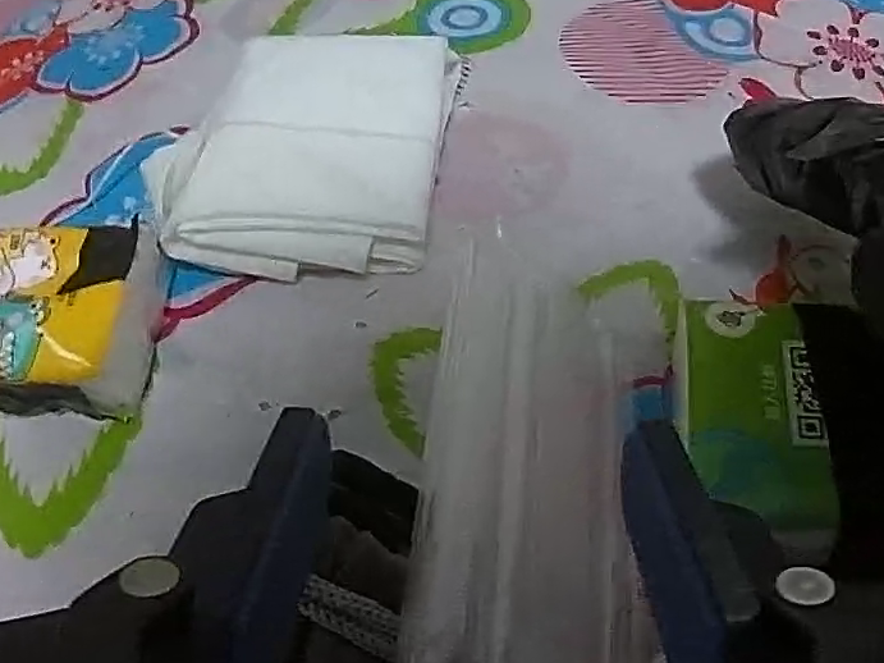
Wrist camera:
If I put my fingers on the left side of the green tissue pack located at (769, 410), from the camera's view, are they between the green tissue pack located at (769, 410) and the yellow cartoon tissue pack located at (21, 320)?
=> yes
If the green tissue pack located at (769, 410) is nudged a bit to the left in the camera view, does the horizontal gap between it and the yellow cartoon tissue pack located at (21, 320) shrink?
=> yes
